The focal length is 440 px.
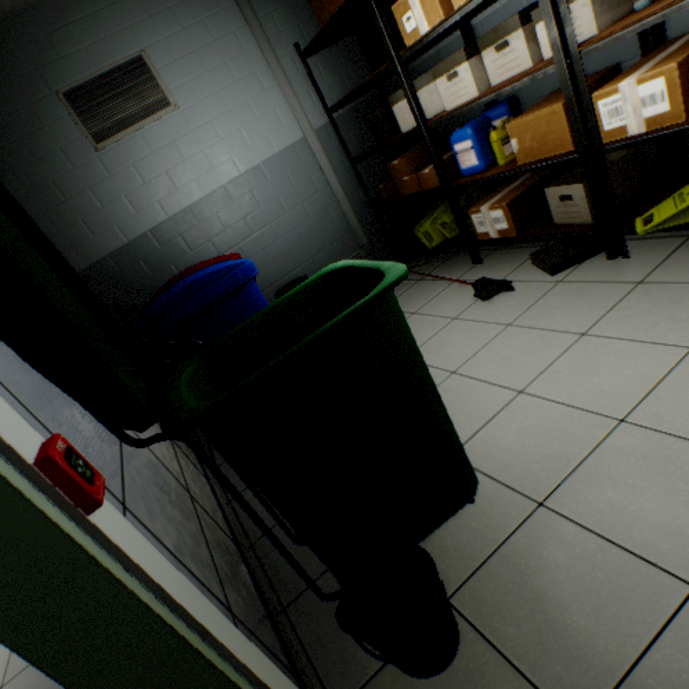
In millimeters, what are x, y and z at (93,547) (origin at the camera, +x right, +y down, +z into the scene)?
(-476, 385, 798)

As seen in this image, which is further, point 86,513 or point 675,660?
point 675,660

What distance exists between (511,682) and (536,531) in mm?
502

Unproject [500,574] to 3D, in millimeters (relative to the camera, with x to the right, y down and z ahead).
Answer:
(531, 793, 1496)

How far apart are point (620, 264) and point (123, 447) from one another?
9.53 ft

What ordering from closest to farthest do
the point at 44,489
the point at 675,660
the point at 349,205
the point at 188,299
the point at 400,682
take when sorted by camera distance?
the point at 44,489 < the point at 675,660 < the point at 400,682 < the point at 188,299 < the point at 349,205

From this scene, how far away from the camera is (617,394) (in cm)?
194

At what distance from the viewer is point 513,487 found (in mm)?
1777

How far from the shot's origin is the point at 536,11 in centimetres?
266

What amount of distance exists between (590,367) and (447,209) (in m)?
2.47

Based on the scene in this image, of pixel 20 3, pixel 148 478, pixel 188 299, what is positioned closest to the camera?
pixel 148 478

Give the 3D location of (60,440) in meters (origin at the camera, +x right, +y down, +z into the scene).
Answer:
(-0.57, 0.19, 0.85)

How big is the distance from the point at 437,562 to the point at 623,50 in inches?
126

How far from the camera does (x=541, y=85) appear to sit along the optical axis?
3.41m

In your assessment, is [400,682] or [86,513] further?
[400,682]

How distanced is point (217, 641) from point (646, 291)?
2600 millimetres

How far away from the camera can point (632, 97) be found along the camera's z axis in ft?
7.64

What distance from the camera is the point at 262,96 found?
4154 millimetres

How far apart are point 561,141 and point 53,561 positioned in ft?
10.3

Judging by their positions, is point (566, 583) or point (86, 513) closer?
point (86, 513)

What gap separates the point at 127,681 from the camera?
0.83 meters

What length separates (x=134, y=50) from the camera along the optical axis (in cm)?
365

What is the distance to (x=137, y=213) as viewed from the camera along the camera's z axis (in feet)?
12.5
